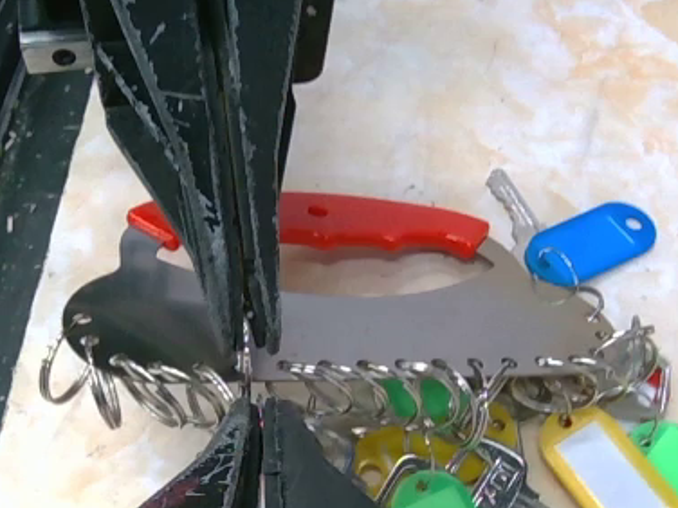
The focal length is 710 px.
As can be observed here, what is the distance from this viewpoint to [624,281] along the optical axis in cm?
23.7

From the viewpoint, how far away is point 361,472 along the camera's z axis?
0.186 meters

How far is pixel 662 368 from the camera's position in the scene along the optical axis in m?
0.214

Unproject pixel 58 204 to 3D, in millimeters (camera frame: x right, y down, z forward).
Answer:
(-110, -19, 272)

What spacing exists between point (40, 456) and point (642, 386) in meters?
0.177

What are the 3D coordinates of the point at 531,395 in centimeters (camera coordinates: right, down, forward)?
(5.2, 3.8, 19.2)

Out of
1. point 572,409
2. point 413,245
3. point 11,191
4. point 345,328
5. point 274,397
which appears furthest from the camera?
point 11,191

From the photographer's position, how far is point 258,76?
0.450 ft

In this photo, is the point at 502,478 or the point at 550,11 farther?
the point at 550,11

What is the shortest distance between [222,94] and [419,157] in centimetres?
13.8

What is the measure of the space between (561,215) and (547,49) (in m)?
0.087

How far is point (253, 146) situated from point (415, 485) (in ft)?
0.331

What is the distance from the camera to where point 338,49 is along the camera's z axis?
0.989 ft

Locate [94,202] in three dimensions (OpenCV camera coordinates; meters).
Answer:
(-0.088, -0.019, 0.251)

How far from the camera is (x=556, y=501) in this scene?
0.631 ft

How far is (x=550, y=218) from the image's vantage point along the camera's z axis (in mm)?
252

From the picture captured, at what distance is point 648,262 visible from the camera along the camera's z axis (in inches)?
9.51

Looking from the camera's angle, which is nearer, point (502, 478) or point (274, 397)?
point (274, 397)

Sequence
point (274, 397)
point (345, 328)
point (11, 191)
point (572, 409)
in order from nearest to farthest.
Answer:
point (274, 397), point (345, 328), point (572, 409), point (11, 191)

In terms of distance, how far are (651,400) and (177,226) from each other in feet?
0.477

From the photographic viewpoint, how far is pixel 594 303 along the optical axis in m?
0.230

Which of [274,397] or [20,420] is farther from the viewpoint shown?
[20,420]
